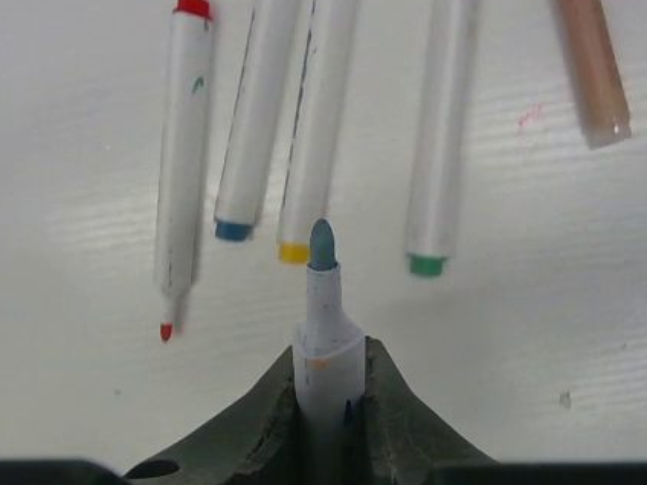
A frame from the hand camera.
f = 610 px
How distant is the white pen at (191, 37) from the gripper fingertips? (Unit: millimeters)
113 mm
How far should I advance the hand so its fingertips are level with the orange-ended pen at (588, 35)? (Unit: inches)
3.3 in
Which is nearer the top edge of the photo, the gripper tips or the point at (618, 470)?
the gripper tips
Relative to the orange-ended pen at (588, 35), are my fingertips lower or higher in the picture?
lower
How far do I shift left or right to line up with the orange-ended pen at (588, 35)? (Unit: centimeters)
right by 7.2 cm
